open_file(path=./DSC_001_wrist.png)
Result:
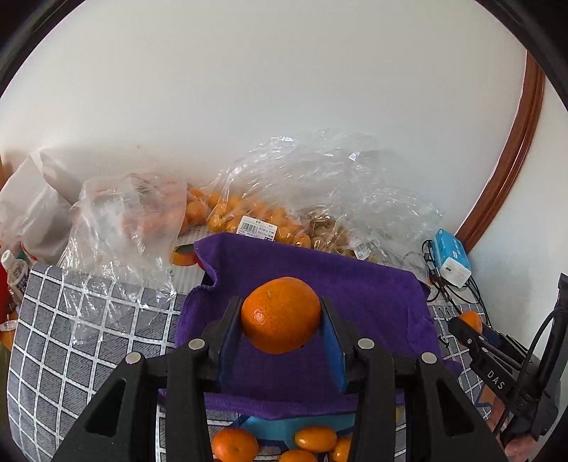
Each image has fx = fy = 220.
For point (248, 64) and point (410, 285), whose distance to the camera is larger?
point (410, 285)
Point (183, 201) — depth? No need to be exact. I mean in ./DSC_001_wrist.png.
about 29 centimetres
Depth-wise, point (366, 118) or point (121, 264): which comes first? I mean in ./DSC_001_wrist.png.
point (121, 264)
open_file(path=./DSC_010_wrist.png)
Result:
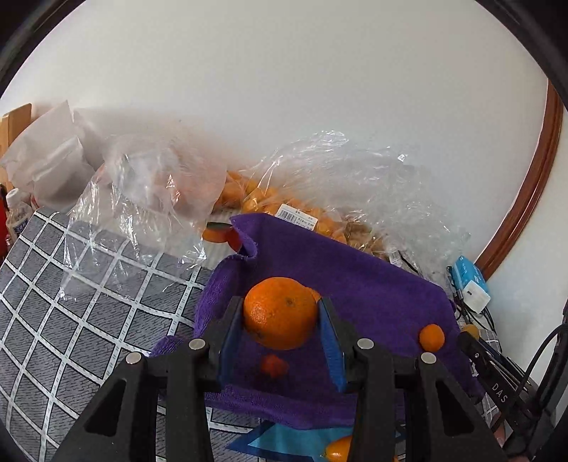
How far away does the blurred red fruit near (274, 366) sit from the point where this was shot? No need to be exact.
about 14 centimetres
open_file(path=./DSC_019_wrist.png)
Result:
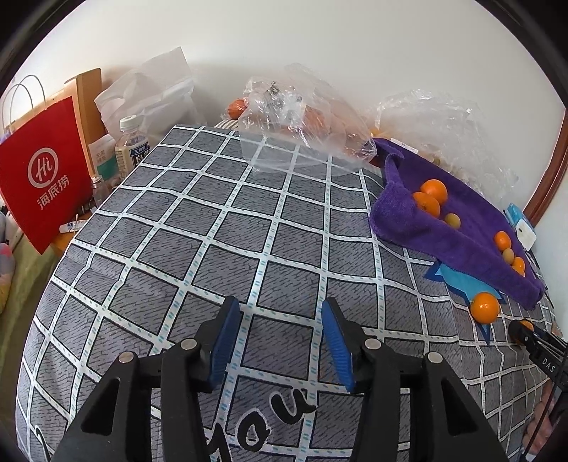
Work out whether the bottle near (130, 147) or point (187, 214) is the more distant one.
the bottle near (130, 147)
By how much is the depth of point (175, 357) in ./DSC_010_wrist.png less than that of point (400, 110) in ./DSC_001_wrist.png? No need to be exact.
24 centimetres
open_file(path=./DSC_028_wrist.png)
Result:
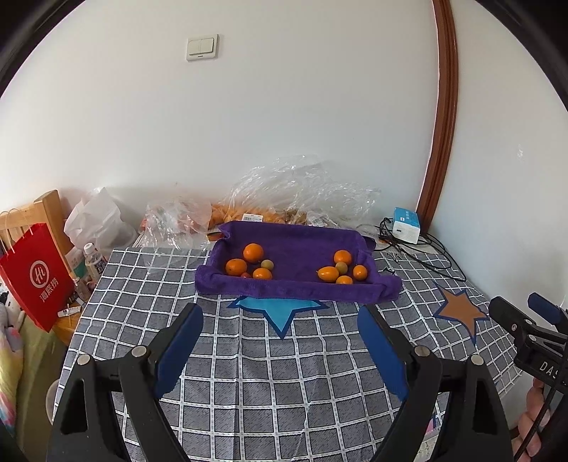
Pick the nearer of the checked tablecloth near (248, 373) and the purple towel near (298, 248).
the checked tablecloth
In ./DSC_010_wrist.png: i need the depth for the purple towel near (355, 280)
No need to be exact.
about 28 centimetres
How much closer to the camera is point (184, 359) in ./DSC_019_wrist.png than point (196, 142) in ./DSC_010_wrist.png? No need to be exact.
27 centimetres
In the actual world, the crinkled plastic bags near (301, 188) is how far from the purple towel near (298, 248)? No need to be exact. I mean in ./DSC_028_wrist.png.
about 20 centimetres
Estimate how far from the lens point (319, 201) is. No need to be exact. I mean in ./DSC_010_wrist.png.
about 33 centimetres
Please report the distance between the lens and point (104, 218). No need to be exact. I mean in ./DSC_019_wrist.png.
about 14 centimetres
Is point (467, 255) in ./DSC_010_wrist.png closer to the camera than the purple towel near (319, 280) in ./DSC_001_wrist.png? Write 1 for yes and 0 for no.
0
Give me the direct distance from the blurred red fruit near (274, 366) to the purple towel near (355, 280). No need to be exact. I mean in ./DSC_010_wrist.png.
about 18 centimetres
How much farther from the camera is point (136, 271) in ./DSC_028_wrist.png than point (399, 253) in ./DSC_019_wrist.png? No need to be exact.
22 centimetres
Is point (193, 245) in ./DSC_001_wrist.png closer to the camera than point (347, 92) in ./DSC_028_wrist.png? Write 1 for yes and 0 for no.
1
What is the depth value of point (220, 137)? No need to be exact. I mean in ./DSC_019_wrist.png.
about 24 centimetres
